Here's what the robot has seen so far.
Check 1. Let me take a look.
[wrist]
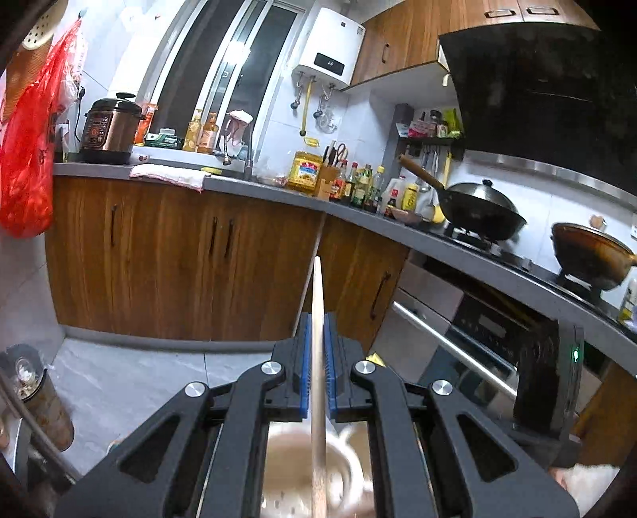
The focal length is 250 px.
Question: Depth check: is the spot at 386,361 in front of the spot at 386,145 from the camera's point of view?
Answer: Yes.

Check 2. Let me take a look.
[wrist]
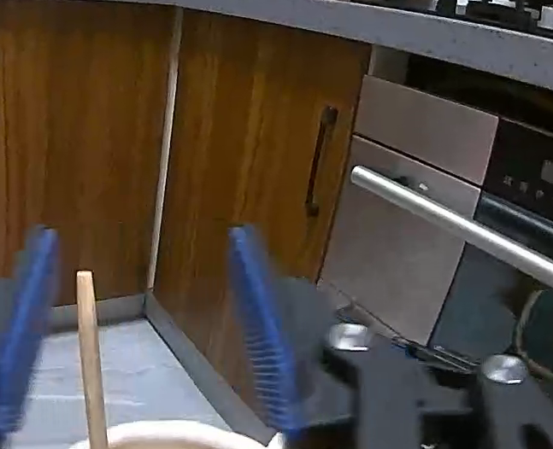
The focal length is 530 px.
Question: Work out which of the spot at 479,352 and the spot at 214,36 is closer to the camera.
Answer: Of the spot at 479,352 and the spot at 214,36, the shallower in depth is the spot at 479,352.

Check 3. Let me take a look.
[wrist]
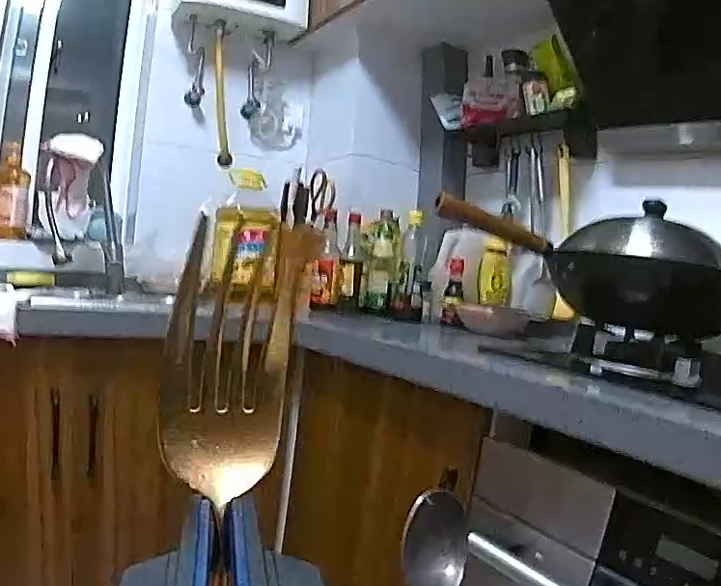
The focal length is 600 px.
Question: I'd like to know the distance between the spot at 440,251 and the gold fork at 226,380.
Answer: The spot at 440,251 and the gold fork at 226,380 are 131.9 centimeters apart.

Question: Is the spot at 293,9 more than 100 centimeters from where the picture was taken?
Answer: Yes.

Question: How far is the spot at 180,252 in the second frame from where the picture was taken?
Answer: Along the camera's viewing axis, the spot at 180,252 in the second frame is 106.2 centimeters out.

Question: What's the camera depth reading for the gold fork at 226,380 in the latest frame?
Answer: The distance from the camera to the gold fork at 226,380 in the latest frame is 13.8 centimeters.

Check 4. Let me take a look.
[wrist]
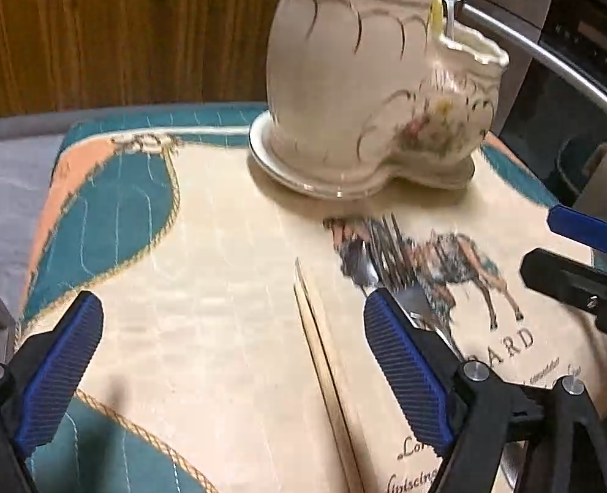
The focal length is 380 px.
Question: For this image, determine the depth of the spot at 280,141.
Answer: The camera's distance to the spot at 280,141 comes out to 23.1 centimeters.

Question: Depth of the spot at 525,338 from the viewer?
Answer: Relative to the camera, the spot at 525,338 sits at a depth of 20.8 centimeters.

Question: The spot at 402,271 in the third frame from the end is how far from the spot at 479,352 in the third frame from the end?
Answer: The straight-line distance between the spot at 479,352 in the third frame from the end and the spot at 402,271 in the third frame from the end is 14.0 centimeters.

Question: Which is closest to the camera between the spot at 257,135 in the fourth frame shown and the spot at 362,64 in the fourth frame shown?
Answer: The nearer to the camera, of the spot at 257,135 in the fourth frame shown and the spot at 362,64 in the fourth frame shown, is the spot at 362,64 in the fourth frame shown.

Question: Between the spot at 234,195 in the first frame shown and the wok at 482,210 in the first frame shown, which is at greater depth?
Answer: In terms of distance to the camera, between the spot at 234,195 in the first frame shown and the wok at 482,210 in the first frame shown the larger belongs to the spot at 234,195 in the first frame shown.

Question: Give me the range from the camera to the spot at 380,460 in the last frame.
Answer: As far as I can tell, the spot at 380,460 in the last frame is 14.8 centimeters from the camera.

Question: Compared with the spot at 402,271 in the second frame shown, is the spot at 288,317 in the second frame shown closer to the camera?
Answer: Yes.

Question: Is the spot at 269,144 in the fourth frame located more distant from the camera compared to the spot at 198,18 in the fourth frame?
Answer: No.

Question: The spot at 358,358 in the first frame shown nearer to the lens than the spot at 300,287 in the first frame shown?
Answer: Yes.

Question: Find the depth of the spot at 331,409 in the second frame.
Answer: The z-distance from the camera to the spot at 331,409 in the second frame is 8.3 centimeters.

